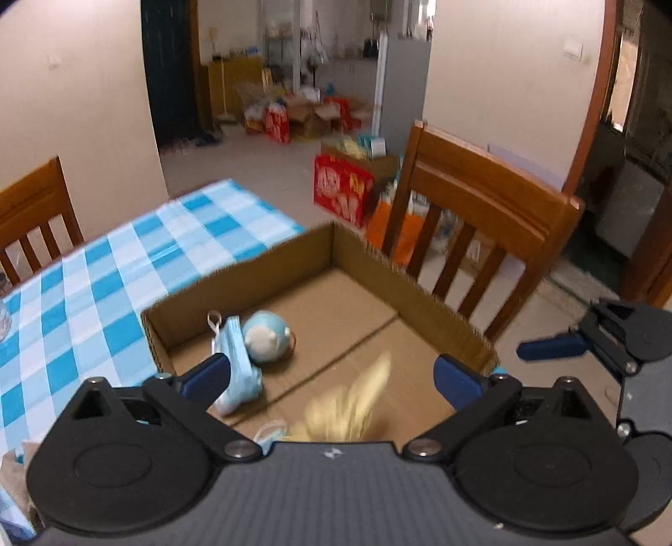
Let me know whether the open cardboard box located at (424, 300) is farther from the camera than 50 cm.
No
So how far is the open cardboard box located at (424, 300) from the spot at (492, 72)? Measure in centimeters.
About 150.0 cm apart.
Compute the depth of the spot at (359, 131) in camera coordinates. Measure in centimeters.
About 333.8 cm.
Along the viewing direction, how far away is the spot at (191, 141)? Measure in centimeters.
About 303.0 cm from the camera.
